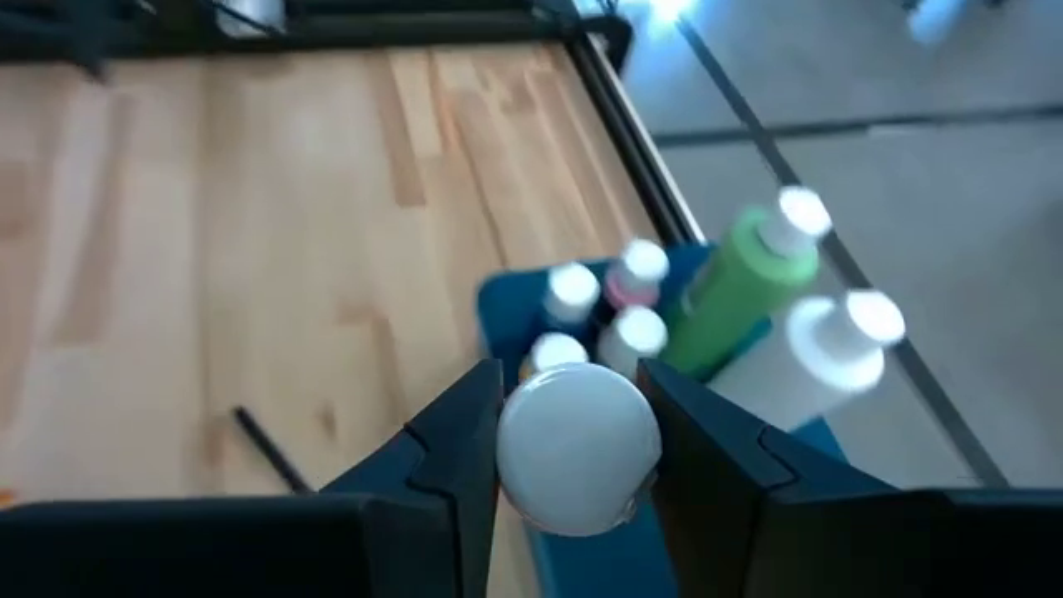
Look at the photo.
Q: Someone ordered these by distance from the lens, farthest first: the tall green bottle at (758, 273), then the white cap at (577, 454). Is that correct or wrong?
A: correct
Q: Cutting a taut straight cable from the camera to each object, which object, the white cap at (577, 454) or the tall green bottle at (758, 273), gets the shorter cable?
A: the white cap
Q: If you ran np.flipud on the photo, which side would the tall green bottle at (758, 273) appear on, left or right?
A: right
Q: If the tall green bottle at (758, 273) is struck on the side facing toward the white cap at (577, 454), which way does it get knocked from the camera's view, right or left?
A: right
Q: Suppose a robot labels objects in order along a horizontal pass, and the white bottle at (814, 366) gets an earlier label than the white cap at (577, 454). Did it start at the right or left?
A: right
